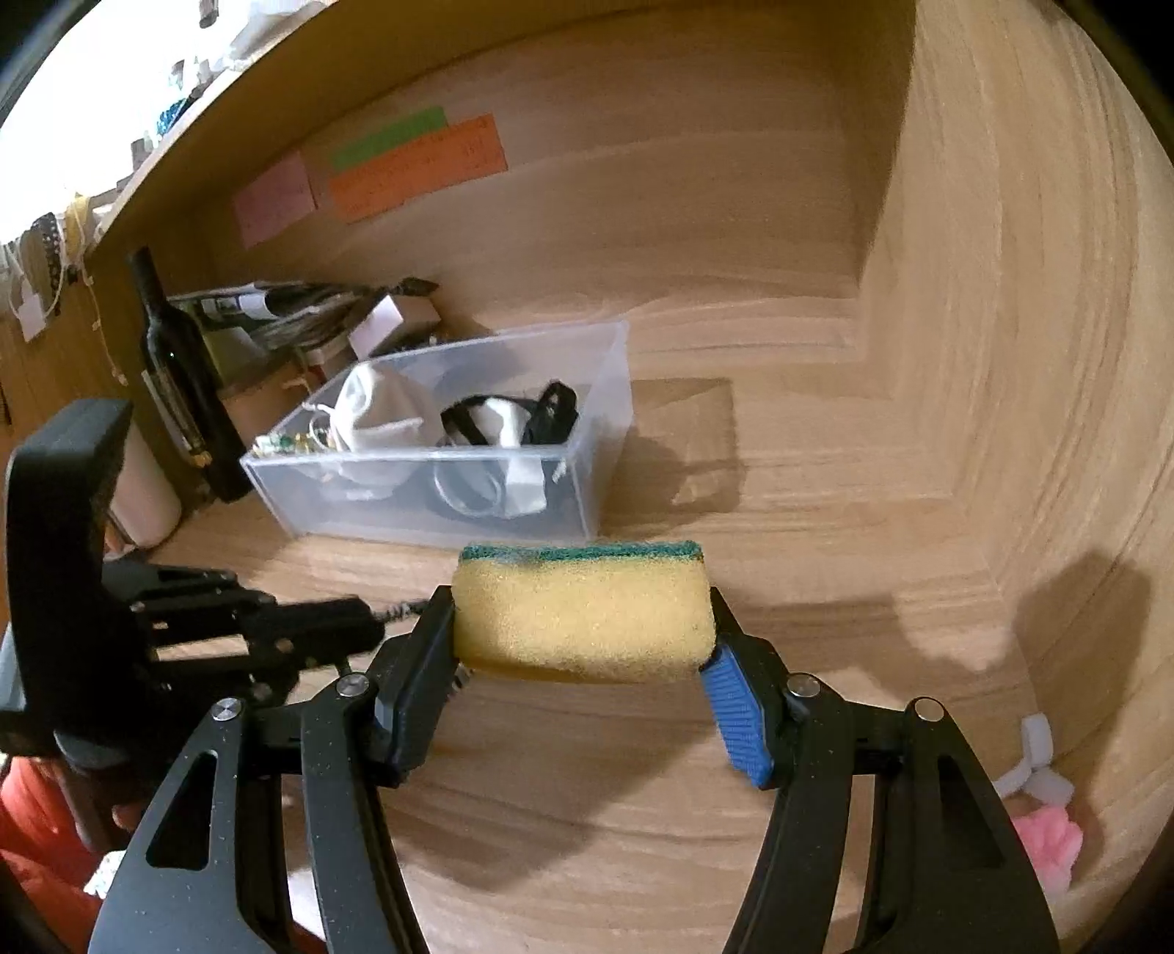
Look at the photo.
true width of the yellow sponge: 3.1 centimetres
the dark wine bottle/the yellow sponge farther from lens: the dark wine bottle
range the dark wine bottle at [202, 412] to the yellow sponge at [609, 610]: 45.6 centimetres
